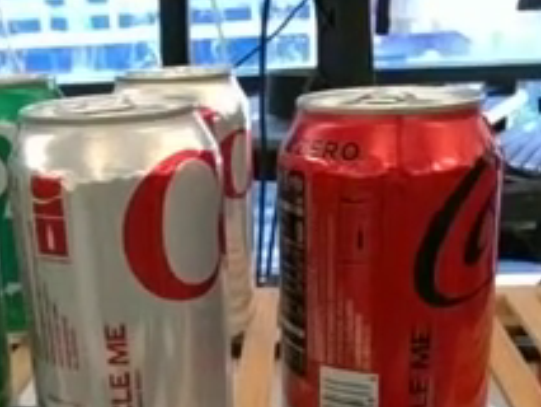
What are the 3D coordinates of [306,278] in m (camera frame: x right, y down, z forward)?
(0.010, 0.022, 0.239)

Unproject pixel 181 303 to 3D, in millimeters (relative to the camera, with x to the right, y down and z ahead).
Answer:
(-27, 30, 241)

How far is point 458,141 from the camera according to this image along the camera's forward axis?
0.229m

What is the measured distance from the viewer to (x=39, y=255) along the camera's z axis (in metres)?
0.234

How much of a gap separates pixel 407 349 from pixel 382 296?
1.8 cm

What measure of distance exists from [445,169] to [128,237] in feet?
0.289

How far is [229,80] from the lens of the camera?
370 mm

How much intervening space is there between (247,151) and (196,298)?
0.476 ft

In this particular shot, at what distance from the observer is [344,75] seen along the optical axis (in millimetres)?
735

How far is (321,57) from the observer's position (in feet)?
2.446

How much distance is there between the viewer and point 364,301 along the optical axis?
23.2cm

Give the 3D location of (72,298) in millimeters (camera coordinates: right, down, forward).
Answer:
(-58, 28, 233)

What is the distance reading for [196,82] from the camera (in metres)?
0.356

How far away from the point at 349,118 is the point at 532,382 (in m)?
0.175

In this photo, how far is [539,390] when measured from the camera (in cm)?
34.0

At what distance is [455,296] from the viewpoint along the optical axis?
0.236 meters
